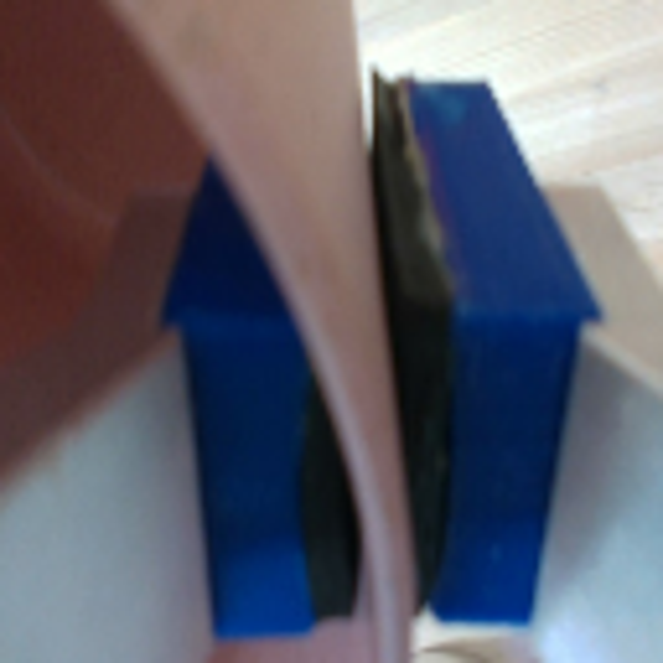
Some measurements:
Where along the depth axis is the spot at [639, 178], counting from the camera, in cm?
33.9 cm
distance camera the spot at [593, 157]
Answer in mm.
335 mm
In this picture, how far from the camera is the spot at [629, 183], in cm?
33.9 cm
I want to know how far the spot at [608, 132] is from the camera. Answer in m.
0.331 m
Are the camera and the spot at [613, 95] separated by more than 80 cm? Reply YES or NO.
NO
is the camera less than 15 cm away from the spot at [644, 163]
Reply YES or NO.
NO
